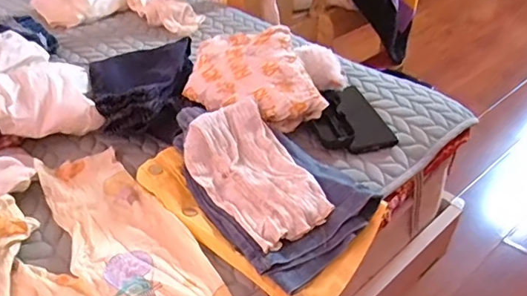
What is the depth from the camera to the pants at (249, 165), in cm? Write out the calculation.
Edge pixels: (204, 113), (300, 237)
True span across the line of sight ≈ 19.6 cm
Span in pixels = sqrt((300 - 204)^2 + (237 - 113)^2) = 157 px
Focal length ≈ 480 px
Distance = focal length * true span / span in pixels = 480 * 19.6 / 157 = 59.9 cm
